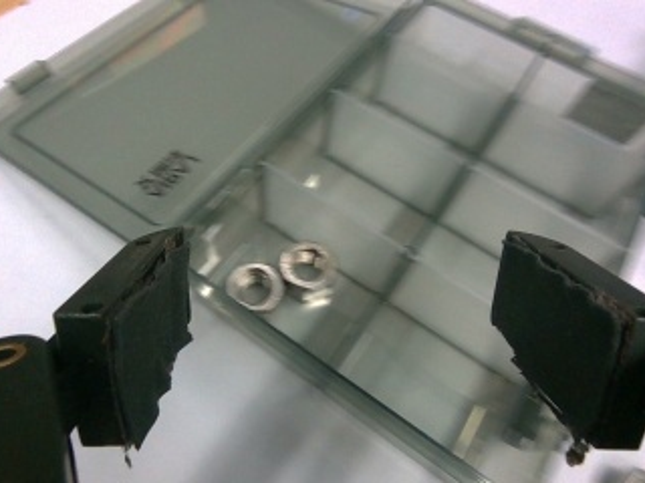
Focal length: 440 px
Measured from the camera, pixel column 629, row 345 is 6.8 centimeters away.
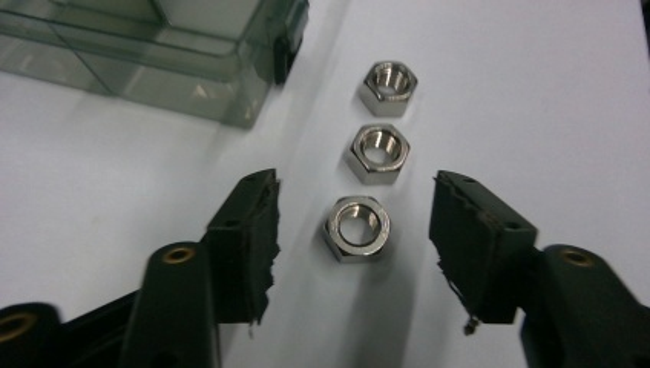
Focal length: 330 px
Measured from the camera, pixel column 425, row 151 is 13.9 centimeters away.
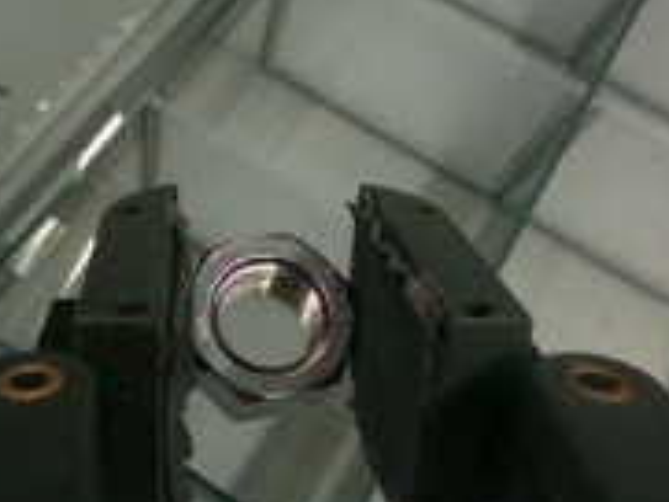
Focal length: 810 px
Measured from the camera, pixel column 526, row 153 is 17.4 centimeters away.
